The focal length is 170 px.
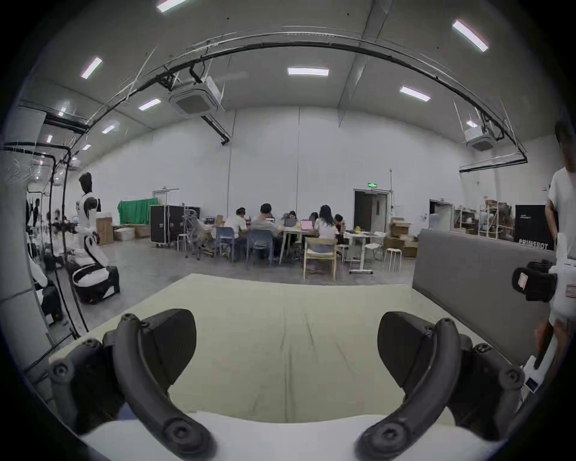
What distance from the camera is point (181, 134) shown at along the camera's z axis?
6.008m

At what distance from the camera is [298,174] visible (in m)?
5.954

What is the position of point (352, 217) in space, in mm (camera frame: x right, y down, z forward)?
(2362, -508, 5989)

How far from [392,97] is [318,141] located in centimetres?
344.6

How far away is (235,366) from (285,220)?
4150 millimetres

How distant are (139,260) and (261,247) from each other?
2.921m

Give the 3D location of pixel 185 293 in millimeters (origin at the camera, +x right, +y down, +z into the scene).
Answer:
(-731, 443, 1026)

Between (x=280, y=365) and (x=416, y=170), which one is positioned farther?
(x=416, y=170)

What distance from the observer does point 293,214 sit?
4.885 meters

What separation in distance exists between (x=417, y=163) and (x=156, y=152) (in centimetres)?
1203.5

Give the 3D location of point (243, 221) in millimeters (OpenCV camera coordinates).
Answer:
(-977, -204, 3654)

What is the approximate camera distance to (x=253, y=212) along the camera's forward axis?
6.160 m

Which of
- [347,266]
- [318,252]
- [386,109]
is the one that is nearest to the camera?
[318,252]

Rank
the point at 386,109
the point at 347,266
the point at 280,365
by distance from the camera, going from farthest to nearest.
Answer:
the point at 386,109 → the point at 347,266 → the point at 280,365

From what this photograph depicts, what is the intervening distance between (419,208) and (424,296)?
6746 millimetres

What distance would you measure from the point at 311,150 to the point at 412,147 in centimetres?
461.1

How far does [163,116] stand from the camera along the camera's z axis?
512.3cm

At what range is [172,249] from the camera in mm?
4338

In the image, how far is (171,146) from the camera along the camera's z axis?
6083 millimetres

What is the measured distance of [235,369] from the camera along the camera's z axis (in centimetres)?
47.6

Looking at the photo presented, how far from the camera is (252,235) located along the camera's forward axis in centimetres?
314.3

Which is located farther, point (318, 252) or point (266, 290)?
point (318, 252)
